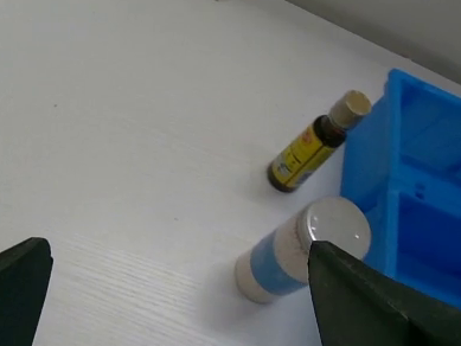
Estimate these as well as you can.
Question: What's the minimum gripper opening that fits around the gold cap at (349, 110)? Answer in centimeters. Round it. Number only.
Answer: 4

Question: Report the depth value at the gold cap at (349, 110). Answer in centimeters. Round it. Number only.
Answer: 42

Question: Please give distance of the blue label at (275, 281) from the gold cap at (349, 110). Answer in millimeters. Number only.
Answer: 168

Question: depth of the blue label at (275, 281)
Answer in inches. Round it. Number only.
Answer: 16

